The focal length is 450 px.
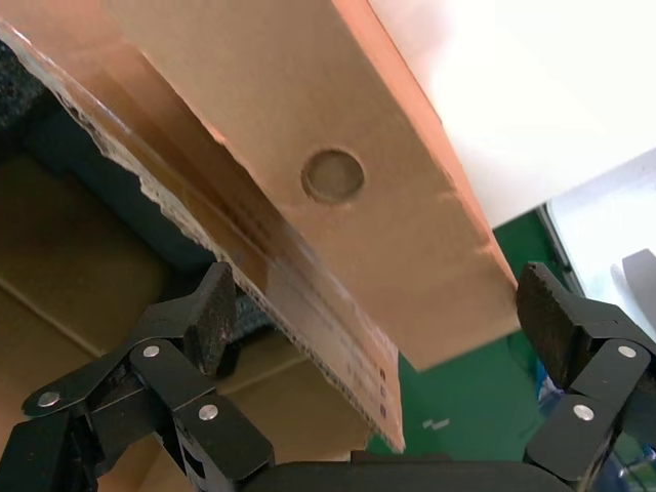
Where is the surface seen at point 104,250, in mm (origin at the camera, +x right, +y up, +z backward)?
(-234, -5, -472)

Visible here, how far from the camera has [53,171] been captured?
440 millimetres

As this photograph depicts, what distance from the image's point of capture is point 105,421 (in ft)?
0.318

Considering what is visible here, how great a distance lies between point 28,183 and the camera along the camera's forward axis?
42.7 centimetres

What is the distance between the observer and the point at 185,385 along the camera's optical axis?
0.311ft

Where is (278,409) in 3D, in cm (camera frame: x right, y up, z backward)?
(-4.7, -15.6, -42.3)

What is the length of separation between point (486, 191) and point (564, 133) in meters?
0.074

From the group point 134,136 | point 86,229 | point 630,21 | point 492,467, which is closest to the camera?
point 492,467

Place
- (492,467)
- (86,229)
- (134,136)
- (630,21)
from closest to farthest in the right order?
(492,467), (134,136), (630,21), (86,229)

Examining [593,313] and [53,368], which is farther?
[53,368]

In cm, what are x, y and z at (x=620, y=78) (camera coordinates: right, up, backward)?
(21.9, 12.5, -32.6)

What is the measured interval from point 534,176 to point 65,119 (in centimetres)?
41.1

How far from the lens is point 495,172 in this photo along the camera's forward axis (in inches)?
14.65

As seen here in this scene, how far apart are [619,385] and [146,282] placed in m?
0.488

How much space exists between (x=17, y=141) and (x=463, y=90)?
374 millimetres

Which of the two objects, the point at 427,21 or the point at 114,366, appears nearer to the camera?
the point at 114,366

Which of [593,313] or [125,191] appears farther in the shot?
[125,191]

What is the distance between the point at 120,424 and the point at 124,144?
11.9cm

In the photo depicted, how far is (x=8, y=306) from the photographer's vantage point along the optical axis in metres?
0.402

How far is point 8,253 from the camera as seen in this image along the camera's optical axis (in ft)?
1.343

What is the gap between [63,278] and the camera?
1.440 feet

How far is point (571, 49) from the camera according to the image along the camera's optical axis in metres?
0.314

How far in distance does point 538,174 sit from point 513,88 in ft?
0.266
